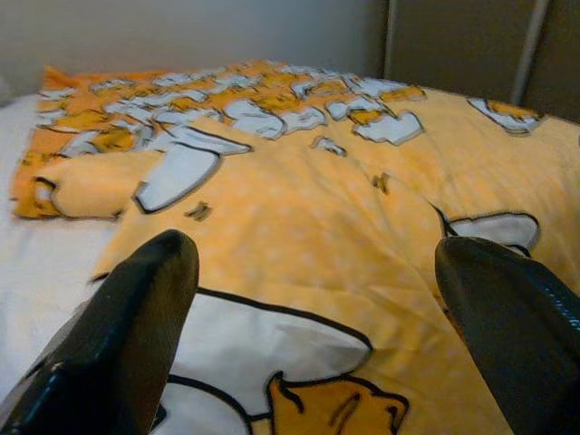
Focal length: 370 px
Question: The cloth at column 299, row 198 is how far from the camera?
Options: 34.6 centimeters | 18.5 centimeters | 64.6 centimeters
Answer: 34.6 centimeters

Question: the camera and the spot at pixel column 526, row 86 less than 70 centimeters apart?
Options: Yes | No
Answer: No

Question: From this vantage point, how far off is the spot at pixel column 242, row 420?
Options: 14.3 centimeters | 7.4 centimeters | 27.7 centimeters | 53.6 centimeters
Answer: 27.7 centimeters

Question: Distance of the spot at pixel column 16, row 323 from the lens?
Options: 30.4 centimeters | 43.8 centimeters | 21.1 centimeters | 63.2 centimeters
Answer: 30.4 centimeters

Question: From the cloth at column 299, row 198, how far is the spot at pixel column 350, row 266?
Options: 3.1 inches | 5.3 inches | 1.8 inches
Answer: 3.1 inches

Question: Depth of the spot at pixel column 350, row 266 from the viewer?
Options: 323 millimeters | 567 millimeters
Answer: 323 millimeters

